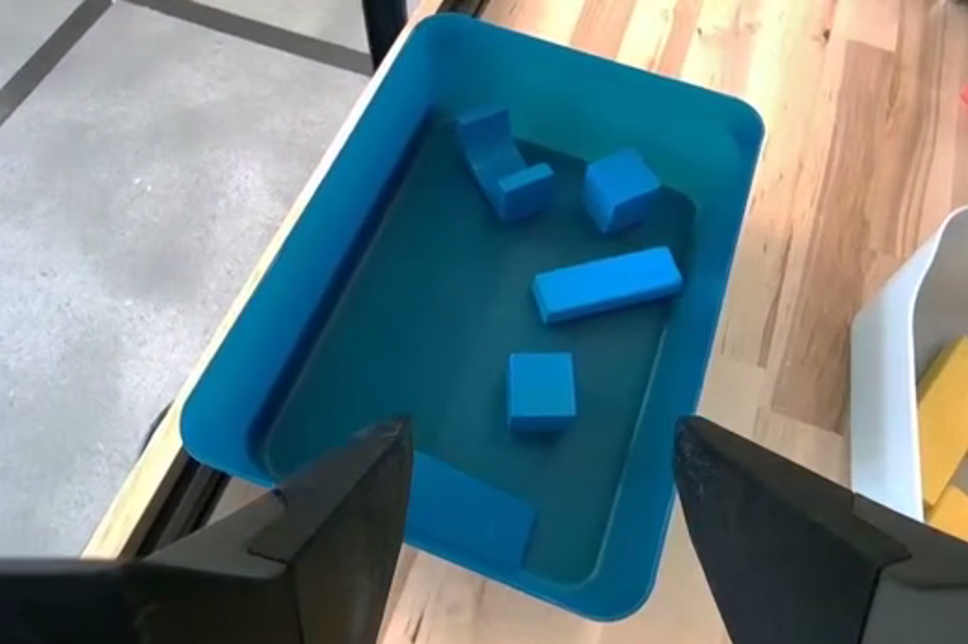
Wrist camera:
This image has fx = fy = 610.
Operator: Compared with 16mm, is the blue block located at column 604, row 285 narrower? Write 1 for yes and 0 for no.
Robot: 0
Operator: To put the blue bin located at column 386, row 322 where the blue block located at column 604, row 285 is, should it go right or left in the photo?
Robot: right
